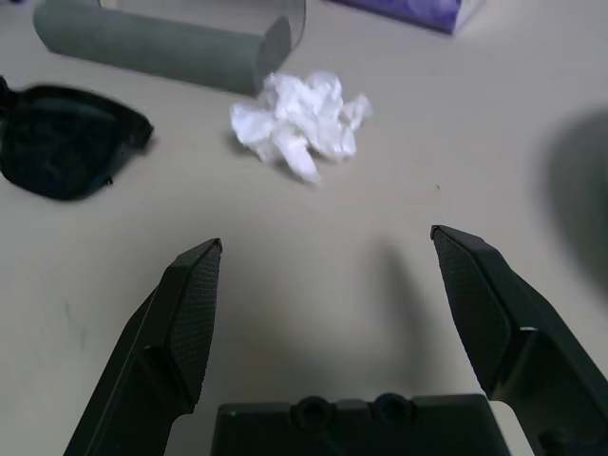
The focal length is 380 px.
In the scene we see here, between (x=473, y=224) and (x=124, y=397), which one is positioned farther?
(x=473, y=224)

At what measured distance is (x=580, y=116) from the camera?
21.1 centimetres

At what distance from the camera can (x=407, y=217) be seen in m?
0.168

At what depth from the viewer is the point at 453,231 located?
0.389 ft

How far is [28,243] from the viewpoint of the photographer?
159 mm

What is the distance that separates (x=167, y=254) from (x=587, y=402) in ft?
0.462

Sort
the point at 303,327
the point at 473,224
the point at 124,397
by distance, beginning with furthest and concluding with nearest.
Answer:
the point at 473,224 > the point at 303,327 > the point at 124,397

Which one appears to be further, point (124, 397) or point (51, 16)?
point (51, 16)

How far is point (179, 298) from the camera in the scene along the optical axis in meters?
0.091

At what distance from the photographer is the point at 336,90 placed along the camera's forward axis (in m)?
0.188

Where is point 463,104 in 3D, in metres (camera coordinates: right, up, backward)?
(0.097, 0.073, -0.218)

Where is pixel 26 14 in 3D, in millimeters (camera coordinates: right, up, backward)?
(-211, 165, -287)

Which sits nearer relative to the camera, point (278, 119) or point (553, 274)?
point (553, 274)

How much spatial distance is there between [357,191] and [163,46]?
153mm

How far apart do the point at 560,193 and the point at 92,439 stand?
202 millimetres

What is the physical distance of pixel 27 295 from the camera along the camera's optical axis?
144mm

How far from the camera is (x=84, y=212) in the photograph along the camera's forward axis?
0.556ft

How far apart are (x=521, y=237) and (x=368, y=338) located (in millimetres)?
85

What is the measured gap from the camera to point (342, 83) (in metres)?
0.231

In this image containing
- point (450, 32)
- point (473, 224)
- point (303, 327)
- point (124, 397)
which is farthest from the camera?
point (450, 32)

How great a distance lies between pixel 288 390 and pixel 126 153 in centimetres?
13.3

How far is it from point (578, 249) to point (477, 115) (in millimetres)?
93

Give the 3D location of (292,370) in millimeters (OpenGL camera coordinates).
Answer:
(-2, -49, -128)
